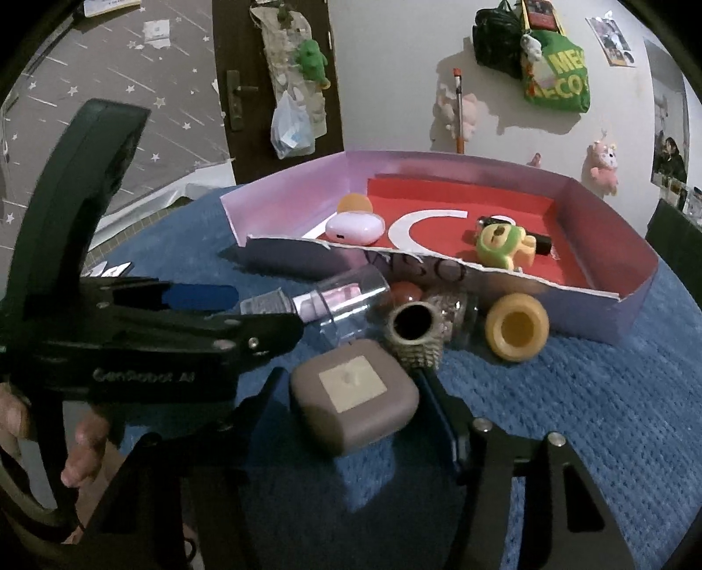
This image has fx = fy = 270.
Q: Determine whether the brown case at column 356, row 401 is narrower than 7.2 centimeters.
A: Yes.
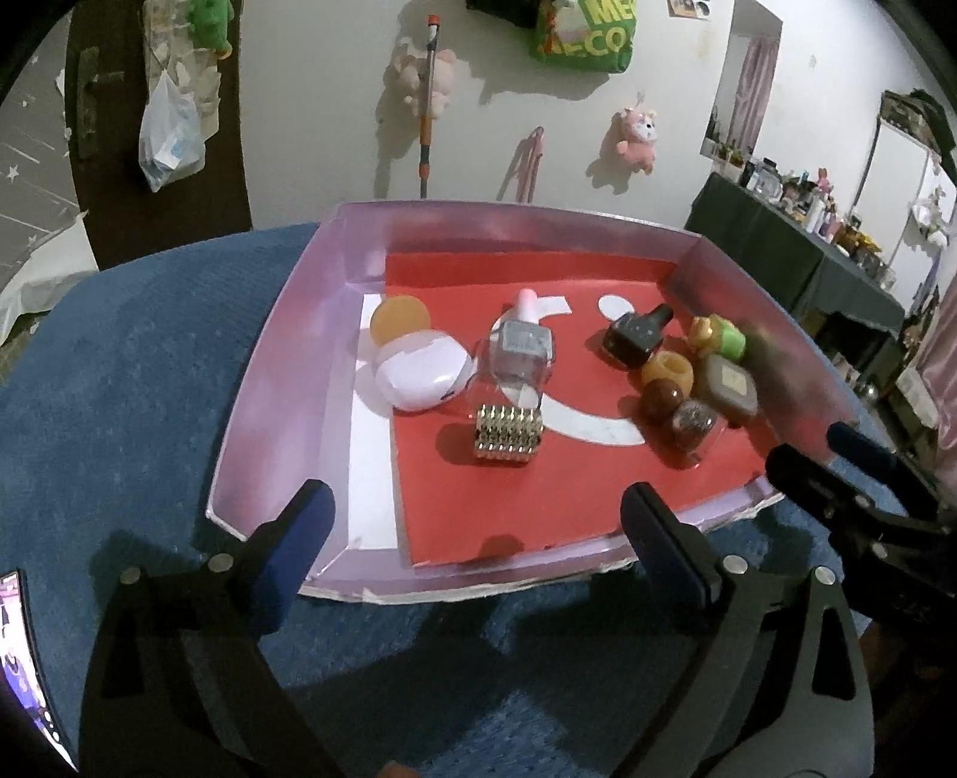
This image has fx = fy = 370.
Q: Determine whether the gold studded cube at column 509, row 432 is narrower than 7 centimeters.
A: Yes.
